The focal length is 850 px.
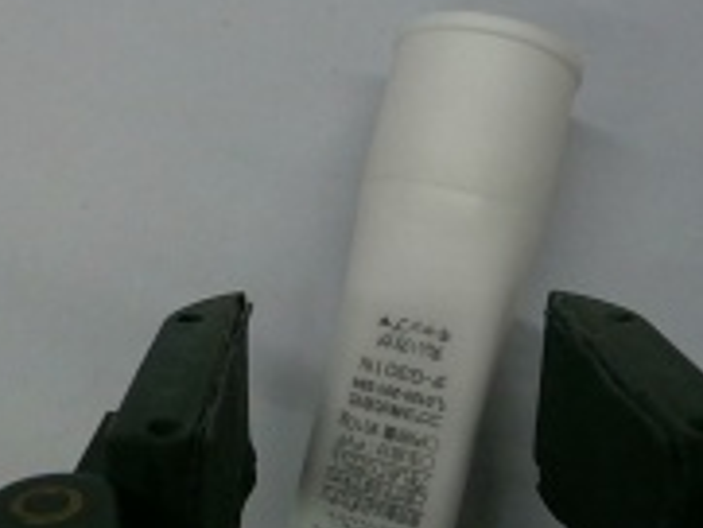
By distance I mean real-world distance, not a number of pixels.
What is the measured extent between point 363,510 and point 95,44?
0.082 m

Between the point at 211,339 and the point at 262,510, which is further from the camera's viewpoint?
the point at 262,510

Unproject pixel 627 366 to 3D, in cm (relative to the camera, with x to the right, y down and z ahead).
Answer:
(2.5, 1.0, 7.8)

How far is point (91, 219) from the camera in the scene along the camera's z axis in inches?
4.99

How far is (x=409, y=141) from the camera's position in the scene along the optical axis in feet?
0.336

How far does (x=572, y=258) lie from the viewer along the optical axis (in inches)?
4.69

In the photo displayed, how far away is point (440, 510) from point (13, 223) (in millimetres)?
78

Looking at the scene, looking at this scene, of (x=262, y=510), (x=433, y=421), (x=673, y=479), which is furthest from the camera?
(x=262, y=510)

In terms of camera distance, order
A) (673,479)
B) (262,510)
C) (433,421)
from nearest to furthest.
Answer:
(673,479), (433,421), (262,510)

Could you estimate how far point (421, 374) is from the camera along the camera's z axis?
9.8 centimetres

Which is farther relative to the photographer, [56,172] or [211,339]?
[56,172]

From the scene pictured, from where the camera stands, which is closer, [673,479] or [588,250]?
[673,479]

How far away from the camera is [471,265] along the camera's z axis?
0.324ft

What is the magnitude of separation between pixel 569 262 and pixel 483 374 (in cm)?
2.9

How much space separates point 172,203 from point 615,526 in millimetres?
78

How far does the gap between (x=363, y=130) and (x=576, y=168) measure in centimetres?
3.1

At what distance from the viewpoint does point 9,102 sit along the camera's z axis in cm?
13.1

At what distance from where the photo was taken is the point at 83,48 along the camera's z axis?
13.1 centimetres

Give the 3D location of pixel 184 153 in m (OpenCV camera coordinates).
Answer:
(-0.025, -0.017, 0.127)

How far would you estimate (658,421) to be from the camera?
0.232ft

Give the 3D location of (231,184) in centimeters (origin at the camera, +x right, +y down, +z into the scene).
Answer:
(-1.8, -1.2, 12.5)

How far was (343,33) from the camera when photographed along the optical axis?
127 mm
